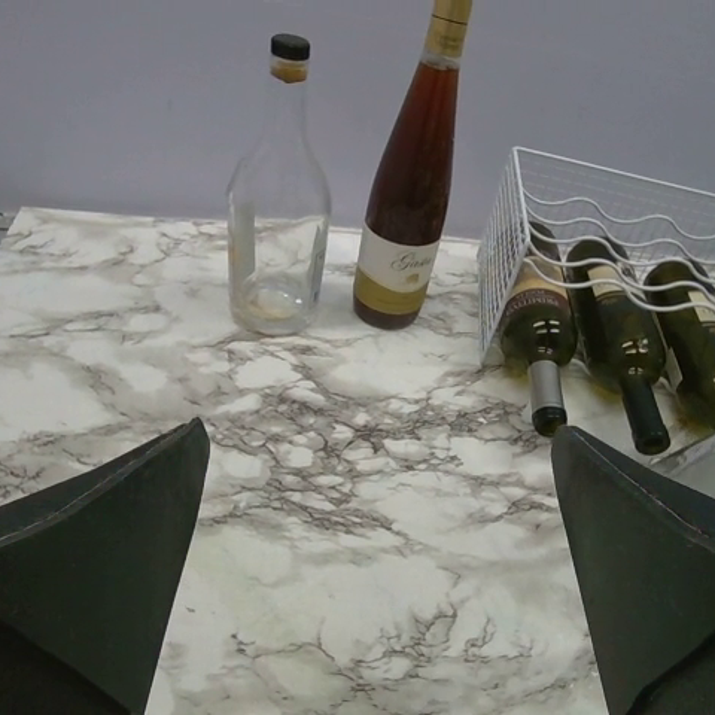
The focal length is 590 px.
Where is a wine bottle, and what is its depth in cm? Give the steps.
Pixel: (405, 216)
Edges: (382, 155), (451, 169)
Size in the image = √((451 - 382)² + (169 - 155)²) = 70 px
True size ≈ 6.1 cm
Depth = focal length × true size / size in the image = 590 × 6.1 / 70 = 51.4 cm
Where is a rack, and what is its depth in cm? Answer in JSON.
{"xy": [663, 222], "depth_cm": 67.0}
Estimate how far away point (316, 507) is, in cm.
44.2
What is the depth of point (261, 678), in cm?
34.9
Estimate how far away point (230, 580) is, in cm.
38.8
